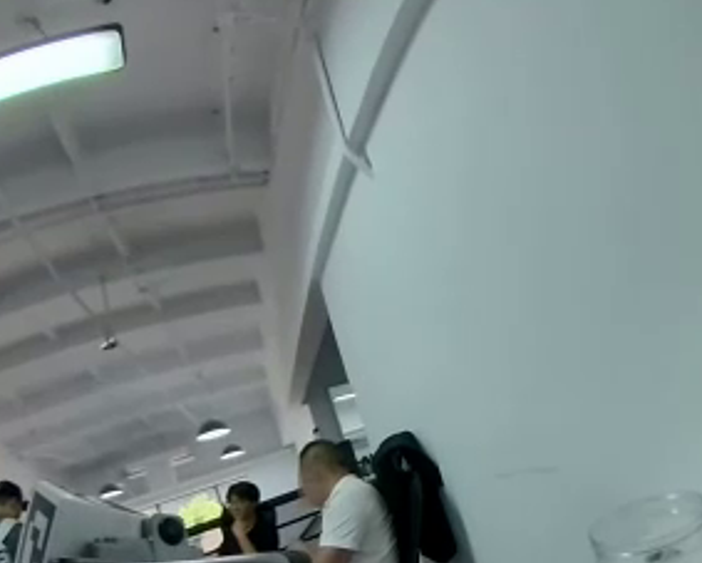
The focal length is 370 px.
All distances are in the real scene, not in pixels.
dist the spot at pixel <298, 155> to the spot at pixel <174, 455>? 5.01 m.
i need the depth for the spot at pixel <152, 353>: 5.41 m.
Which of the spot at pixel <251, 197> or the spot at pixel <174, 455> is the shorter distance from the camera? The spot at pixel <251, 197>.
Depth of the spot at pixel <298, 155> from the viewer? 2.30 m.
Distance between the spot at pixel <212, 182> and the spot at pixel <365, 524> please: 2.76 m.
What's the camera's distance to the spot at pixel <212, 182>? 3.08 m.
